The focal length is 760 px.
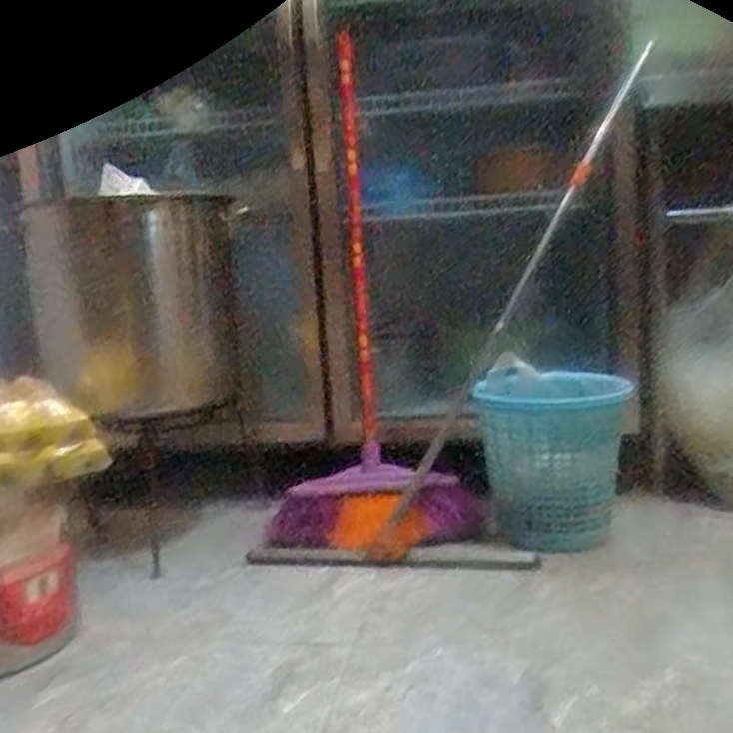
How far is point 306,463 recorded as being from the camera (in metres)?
1.464

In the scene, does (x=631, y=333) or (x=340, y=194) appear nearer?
(x=340, y=194)

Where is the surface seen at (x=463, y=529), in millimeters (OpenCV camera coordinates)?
(165, 277, 1295)

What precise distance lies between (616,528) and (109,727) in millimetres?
872

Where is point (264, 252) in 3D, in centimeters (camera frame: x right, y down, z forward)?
(-20.8, -23.2, 155.3)

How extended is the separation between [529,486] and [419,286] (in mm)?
446

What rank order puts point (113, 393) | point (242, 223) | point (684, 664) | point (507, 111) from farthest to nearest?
point (242, 223) → point (507, 111) → point (113, 393) → point (684, 664)

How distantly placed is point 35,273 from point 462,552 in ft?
2.807

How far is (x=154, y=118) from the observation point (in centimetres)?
161.6

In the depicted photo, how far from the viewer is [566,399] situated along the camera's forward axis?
1.214 meters

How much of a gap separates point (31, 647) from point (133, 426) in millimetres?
586

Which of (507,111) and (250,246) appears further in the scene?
(250,246)

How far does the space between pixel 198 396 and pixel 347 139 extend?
54.0 cm

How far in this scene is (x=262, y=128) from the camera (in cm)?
151.7

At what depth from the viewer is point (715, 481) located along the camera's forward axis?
1454 millimetres

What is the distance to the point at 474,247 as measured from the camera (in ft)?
4.535

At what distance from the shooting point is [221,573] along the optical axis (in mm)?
1290

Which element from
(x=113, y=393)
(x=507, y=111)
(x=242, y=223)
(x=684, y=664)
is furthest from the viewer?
(x=242, y=223)

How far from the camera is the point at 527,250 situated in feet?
4.296

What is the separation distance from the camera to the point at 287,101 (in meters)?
1.483

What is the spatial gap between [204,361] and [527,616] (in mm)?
673

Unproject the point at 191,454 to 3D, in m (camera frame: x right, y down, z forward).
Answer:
(-0.348, 0.175, 1.515)

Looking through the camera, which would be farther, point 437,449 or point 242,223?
point 242,223
